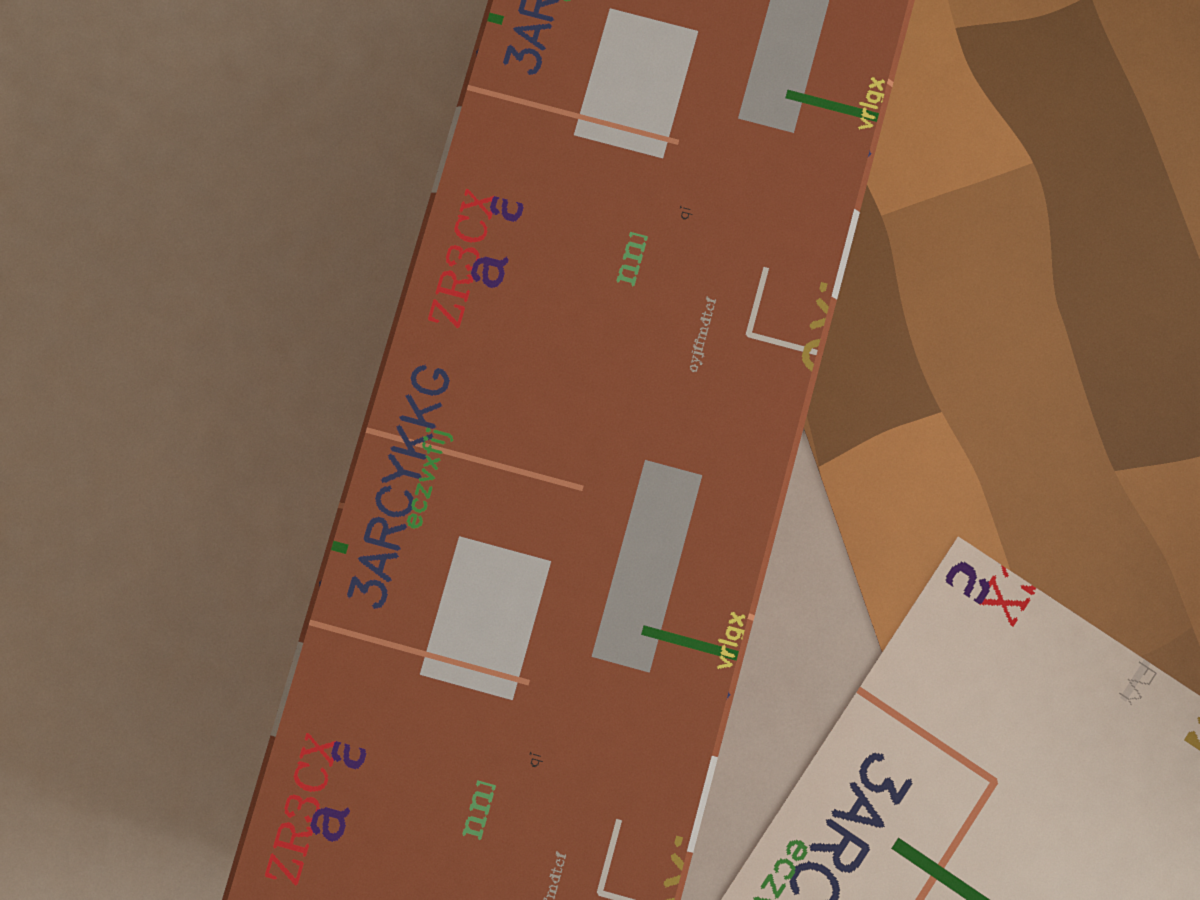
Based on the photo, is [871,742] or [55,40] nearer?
[871,742]

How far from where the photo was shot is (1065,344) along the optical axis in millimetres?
400

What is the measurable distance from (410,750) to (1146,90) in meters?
0.254

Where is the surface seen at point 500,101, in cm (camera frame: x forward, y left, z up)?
(24.3, 1.3, 4.5)

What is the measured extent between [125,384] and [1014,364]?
187 mm

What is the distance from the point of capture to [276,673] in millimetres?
391

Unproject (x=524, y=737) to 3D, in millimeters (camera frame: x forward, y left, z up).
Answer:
(230, 9, -35)

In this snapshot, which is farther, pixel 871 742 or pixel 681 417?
pixel 871 742

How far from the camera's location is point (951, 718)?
38.8 cm

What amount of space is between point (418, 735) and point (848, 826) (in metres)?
0.175

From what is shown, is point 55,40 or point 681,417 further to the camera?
point 55,40

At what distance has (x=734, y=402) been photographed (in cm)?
23.6

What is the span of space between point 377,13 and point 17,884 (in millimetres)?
198

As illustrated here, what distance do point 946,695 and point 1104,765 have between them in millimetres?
35

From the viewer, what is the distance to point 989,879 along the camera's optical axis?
38.3cm

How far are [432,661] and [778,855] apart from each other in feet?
0.563

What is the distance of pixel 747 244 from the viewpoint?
240mm

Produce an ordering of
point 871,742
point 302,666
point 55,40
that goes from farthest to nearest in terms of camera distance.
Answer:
point 55,40
point 871,742
point 302,666

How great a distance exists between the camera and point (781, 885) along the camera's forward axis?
1.256ft

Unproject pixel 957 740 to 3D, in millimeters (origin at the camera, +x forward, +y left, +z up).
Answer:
(387, -73, -59)

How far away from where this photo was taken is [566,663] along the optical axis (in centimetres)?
23.2

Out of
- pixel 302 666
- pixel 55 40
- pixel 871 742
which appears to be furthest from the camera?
pixel 55 40

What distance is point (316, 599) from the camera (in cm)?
23.3
